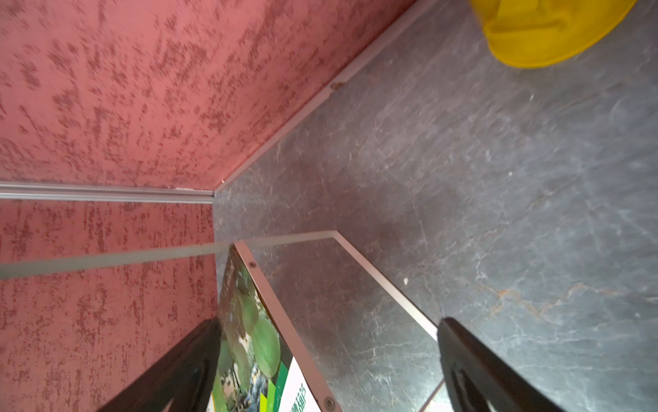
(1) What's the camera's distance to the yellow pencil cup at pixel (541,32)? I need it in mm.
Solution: 152 millimeters.
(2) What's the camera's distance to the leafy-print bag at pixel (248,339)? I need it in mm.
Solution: 208 millimeters.
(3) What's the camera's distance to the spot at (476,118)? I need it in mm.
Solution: 227 millimeters.
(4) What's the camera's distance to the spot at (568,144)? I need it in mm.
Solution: 181 millimeters.
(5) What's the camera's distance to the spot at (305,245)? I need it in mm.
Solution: 417 millimeters.
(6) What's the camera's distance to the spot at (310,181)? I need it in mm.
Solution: 411 millimeters.
